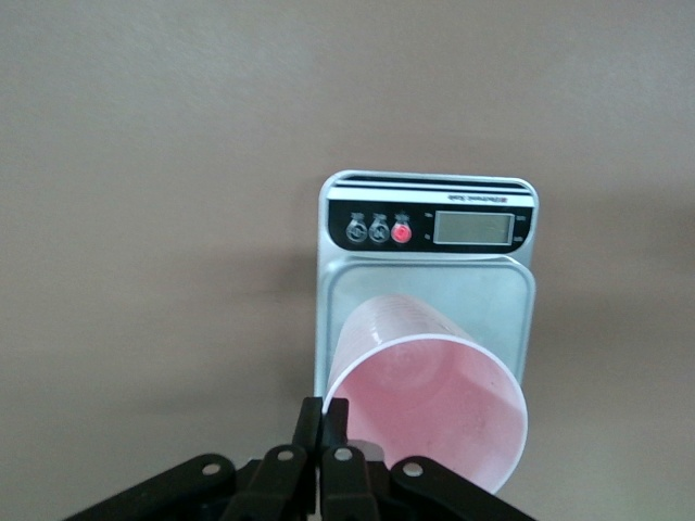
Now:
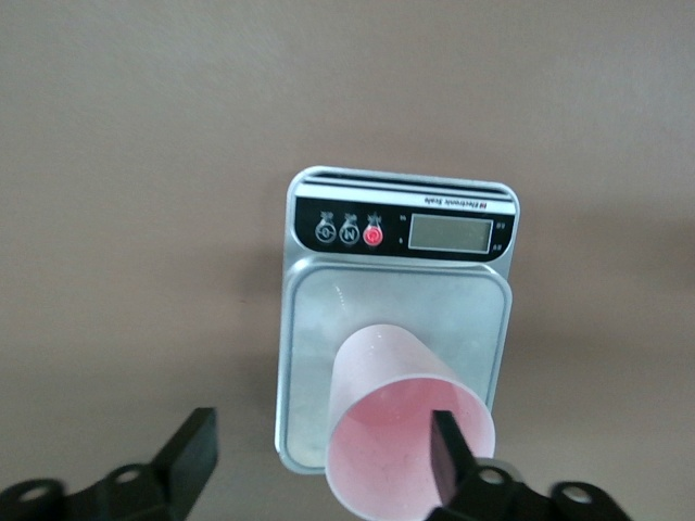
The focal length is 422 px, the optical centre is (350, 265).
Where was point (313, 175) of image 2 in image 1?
[343, 178]
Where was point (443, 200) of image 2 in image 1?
[466, 196]
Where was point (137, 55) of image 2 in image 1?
[174, 74]
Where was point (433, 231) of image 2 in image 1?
[458, 226]
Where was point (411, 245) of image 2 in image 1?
[437, 241]
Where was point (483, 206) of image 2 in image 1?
[504, 201]
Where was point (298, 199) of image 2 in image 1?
[330, 201]
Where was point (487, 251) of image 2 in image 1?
[509, 243]
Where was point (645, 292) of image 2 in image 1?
[661, 276]
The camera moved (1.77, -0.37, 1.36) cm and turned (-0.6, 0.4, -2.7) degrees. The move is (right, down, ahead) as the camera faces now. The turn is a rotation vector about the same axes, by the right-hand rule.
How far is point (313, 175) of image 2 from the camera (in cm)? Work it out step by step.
Match in image 1: (343, 178)
Lens distortion: small
Without the rotation = (343, 178) rotated by (0.6, -0.4, 2.7) degrees = (344, 173)
Shift in x = 344 - 313 = 31 px
Pixels from centre = 344 - 350 = -6 px
Depth = (focal length * move right - pixels from centre * move ahead) / shift = (422 * 1.77 - (-6) * 1.36) / 31 = (746.94 - (-8.16)) / 31 = 755.1 / 31 = 24.4 cm
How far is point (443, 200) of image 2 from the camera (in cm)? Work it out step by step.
Match in image 1: (466, 196)
Lens distortion: small
Without the rotation = (466, 196) rotated by (0.6, -0.4, 2.7) degrees = (466, 197)
Shift in x = 466 - 443 = 23 px
Pixels from centre = 466 - 350 = 116 px
Depth = (focal length * move right - pixels from centre * move ahead) / shift = (422 * 1.77 - 116 * 1.36) / 23 = (746.94 - 157.76) / 23 = 589.18 / 23 = 25.6 cm
